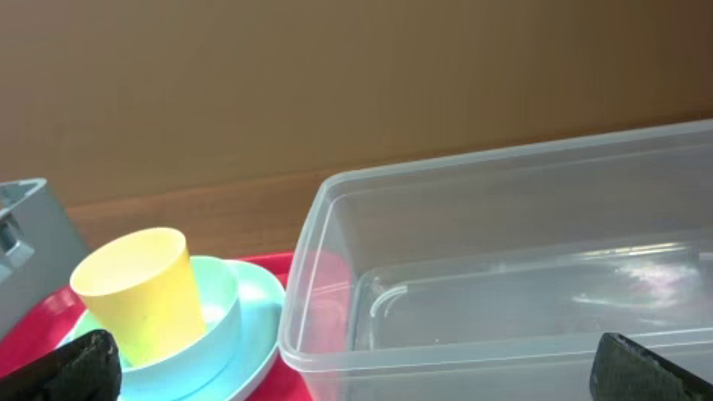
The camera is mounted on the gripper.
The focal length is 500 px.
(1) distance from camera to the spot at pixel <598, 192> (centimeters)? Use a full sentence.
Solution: The spot at pixel <598, 192> is at a depth of 35.6 centimeters.
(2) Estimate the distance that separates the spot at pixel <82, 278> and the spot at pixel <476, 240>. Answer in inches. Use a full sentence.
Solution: The real-world distance between the spot at pixel <82, 278> and the spot at pixel <476, 240> is approximately 11.1 inches.
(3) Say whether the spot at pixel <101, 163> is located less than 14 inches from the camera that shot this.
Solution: no
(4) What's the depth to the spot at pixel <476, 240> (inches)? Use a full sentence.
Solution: From where the picture was taken, the spot at pixel <476, 240> is about 15.3 inches away.
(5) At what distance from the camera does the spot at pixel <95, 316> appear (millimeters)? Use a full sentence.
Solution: Seen from the camera, the spot at pixel <95, 316> lies at a depth of 318 millimeters.
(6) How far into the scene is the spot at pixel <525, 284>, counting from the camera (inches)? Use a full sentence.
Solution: Looking through the camera, the spot at pixel <525, 284> is about 14.8 inches away.
